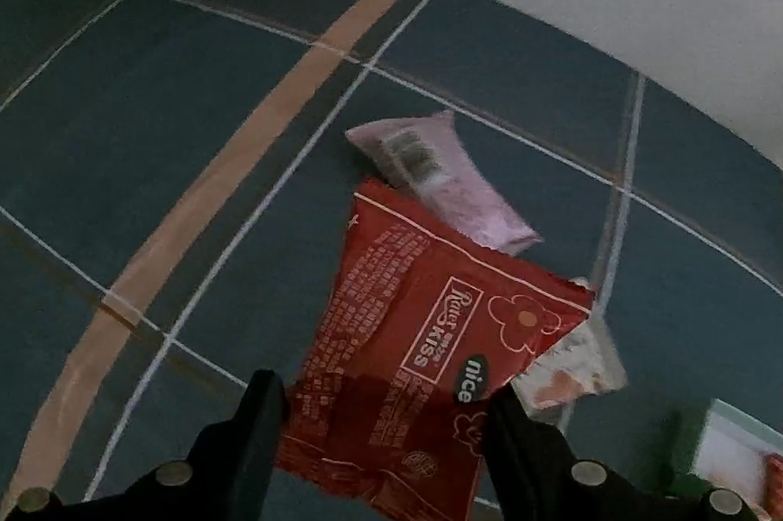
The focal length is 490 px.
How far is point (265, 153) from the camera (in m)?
0.276
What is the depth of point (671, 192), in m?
0.308
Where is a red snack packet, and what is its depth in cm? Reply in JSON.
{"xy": [432, 320], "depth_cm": 10.7}
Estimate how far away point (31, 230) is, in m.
0.235
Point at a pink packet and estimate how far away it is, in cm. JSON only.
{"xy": [418, 153], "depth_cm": 24.8}
